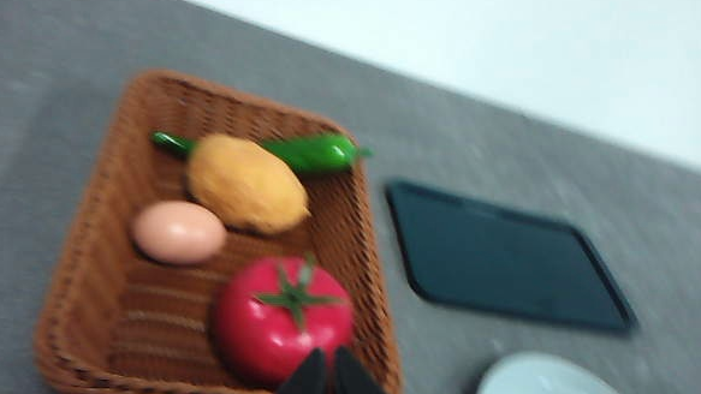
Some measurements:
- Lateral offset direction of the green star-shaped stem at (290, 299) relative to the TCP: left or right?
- left
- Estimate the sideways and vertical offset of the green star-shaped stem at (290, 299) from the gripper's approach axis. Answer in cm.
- left: 2.4 centimetres, down: 7.4 centimetres
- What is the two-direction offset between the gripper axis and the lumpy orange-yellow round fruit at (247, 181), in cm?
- left: 6.0 centimetres, down: 3.1 centimetres
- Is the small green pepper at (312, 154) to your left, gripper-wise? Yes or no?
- yes
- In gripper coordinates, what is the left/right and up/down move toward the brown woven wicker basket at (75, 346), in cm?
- left: 12.6 centimetres, down: 7.6 centimetres
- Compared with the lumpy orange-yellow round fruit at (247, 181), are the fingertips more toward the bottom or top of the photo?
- bottom
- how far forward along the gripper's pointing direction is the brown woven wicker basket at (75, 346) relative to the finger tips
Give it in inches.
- 5.1 inches
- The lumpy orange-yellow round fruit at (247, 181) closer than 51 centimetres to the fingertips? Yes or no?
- yes
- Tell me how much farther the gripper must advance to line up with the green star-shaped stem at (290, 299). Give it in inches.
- 6.8 inches
